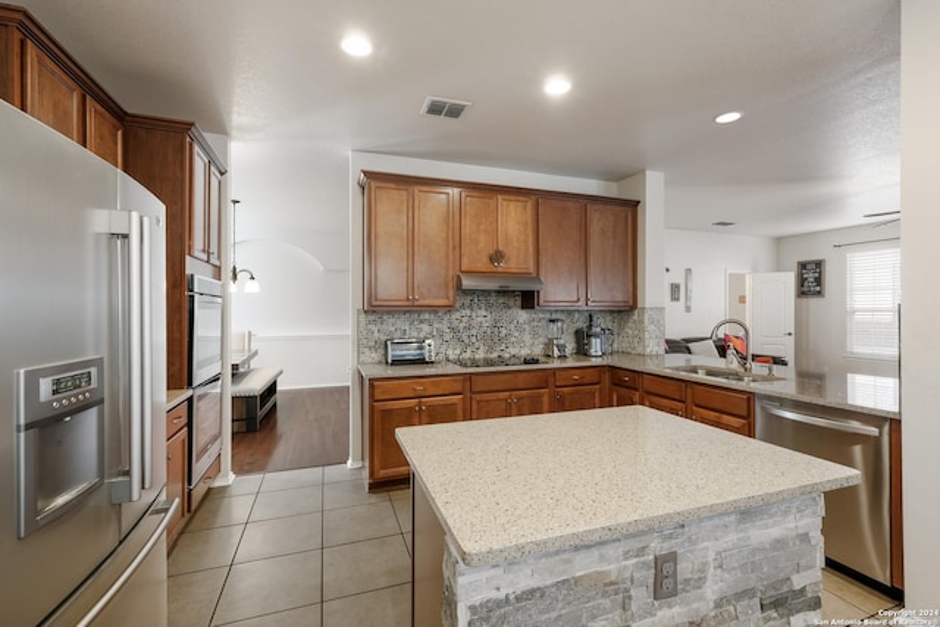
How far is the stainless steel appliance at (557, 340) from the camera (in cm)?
419.1
